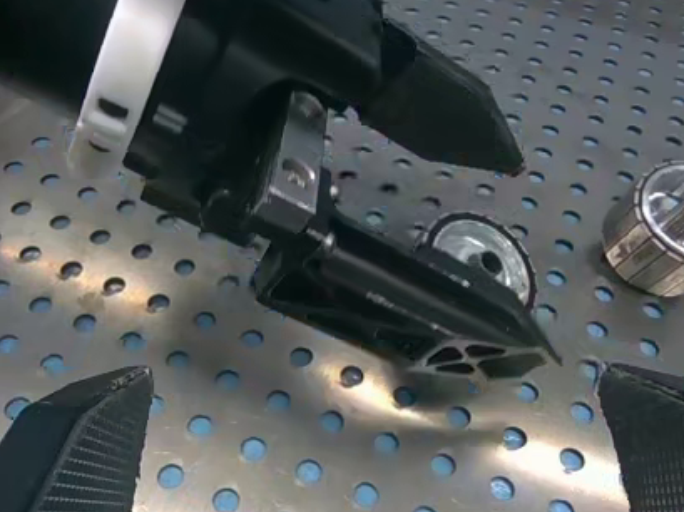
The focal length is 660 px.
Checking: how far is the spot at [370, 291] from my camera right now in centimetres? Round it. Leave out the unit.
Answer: 14
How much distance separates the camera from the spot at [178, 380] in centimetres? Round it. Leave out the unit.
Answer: 18
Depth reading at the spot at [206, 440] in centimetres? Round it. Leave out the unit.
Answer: 17
